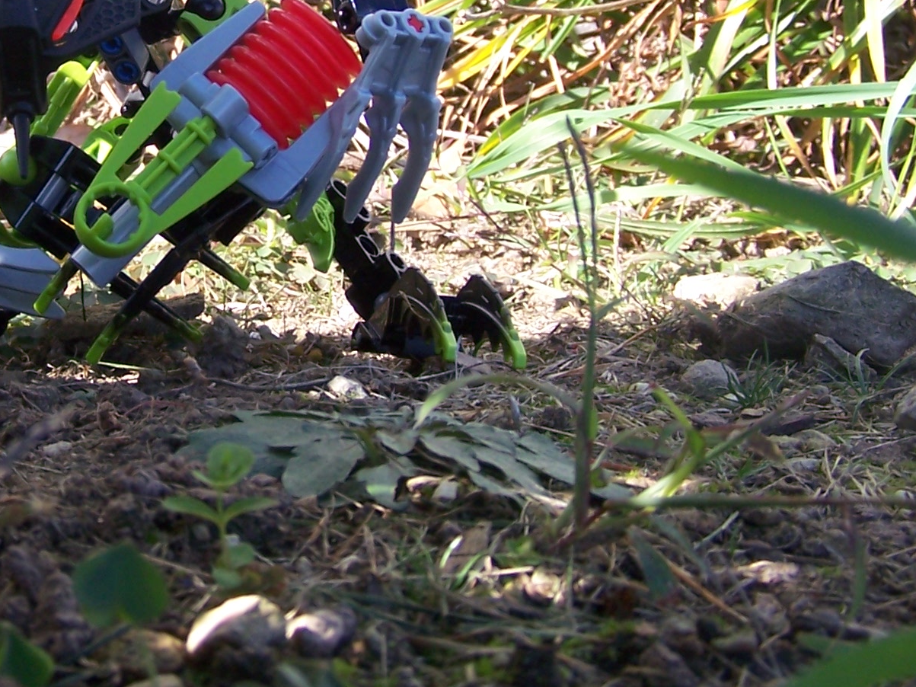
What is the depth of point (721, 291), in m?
0.631
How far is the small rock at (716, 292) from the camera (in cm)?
63.6
